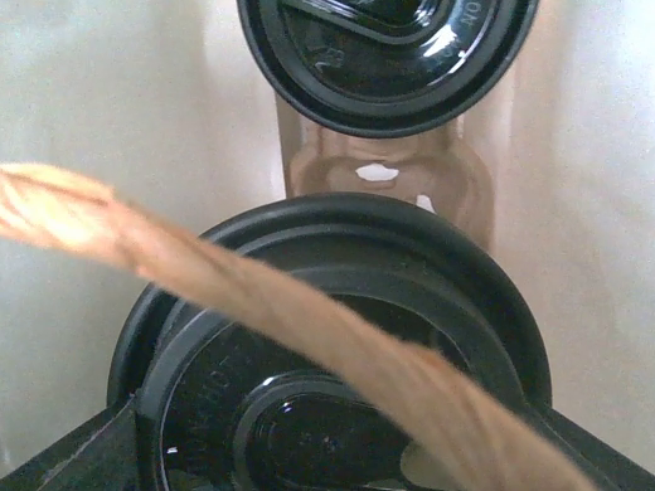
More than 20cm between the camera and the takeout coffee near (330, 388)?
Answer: No
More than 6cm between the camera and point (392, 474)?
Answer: Yes
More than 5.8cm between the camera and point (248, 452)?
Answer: Yes
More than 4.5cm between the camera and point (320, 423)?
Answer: Yes
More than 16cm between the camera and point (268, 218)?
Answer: No
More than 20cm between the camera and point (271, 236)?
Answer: No
